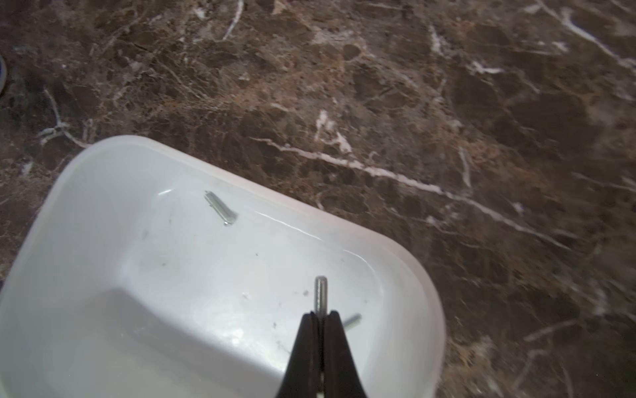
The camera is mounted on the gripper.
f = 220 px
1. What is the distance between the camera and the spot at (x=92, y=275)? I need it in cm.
about 18 cm
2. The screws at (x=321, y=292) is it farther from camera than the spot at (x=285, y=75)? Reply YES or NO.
NO
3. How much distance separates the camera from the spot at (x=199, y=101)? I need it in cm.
about 21 cm
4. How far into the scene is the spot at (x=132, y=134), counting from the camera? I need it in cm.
about 21 cm
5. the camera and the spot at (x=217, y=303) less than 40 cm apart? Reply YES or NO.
YES
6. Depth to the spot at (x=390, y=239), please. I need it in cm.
about 19 cm
